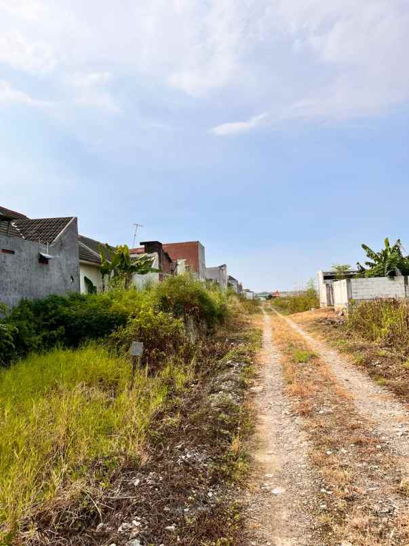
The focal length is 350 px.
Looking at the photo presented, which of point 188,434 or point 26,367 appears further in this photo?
point 26,367

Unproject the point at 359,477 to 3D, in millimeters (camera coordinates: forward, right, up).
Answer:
(3520, 1554, -2039)

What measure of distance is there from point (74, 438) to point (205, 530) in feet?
6.66

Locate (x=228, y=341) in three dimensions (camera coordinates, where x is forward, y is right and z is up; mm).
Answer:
(13555, 941, -2626)

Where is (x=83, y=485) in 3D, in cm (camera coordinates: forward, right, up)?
(323, -111, -195)

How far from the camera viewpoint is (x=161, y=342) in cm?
948

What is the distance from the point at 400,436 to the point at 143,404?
12.0 ft

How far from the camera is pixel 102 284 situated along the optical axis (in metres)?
20.4

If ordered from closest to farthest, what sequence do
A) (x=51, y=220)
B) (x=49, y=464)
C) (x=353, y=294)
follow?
(x=49, y=464)
(x=51, y=220)
(x=353, y=294)

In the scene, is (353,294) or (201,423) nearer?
(201,423)

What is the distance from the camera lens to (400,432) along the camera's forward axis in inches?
179

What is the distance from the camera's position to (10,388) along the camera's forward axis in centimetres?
581

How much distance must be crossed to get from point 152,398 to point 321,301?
80.7 ft

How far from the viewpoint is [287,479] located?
11.9ft

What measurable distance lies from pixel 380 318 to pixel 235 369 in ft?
20.9

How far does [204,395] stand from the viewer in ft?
22.0

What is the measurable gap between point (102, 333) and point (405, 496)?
320 inches

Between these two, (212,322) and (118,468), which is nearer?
(118,468)

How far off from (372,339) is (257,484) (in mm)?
9437

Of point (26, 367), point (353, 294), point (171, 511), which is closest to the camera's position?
point (171, 511)

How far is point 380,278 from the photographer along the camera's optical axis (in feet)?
61.5

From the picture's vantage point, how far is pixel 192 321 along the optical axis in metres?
12.6

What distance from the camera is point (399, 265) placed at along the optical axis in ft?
68.5
